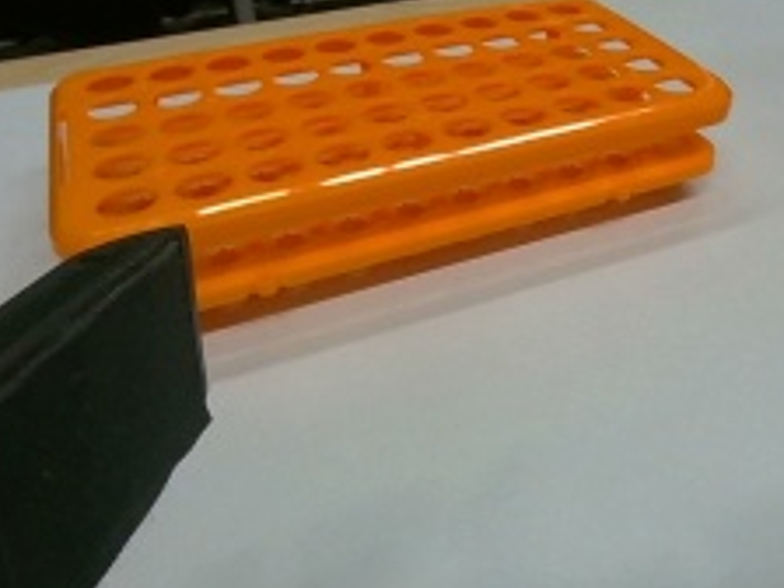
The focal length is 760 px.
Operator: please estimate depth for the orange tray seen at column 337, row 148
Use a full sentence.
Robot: In this image, the depth of the orange tray seen at column 337, row 148 is roughly 10.4 in.
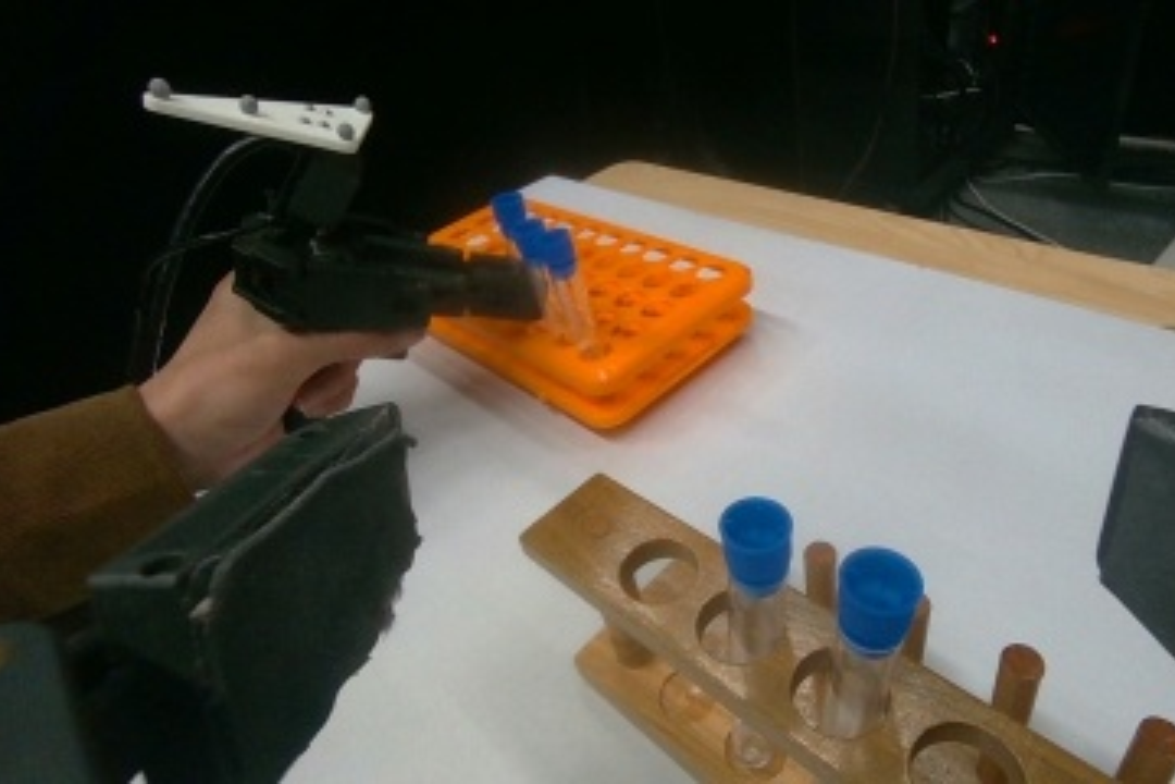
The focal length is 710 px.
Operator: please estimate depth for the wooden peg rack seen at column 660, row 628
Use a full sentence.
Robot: In this image, the depth of the wooden peg rack seen at column 660, row 628 is roughly 7.3 in.
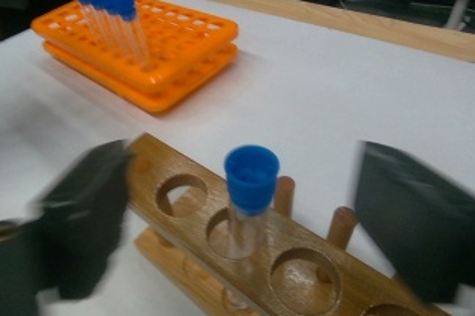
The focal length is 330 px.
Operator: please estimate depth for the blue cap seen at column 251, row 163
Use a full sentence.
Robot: In this image, the depth of the blue cap seen at column 251, row 163 is roughly 3.9 in.
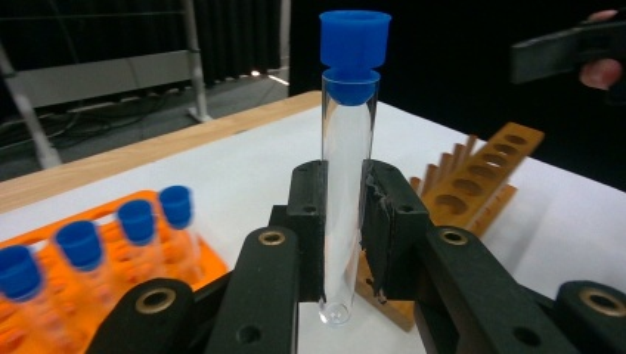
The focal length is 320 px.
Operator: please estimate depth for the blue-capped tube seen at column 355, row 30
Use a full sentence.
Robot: In this image, the depth of the blue-capped tube seen at column 355, row 30 is roughly 2.4 in.
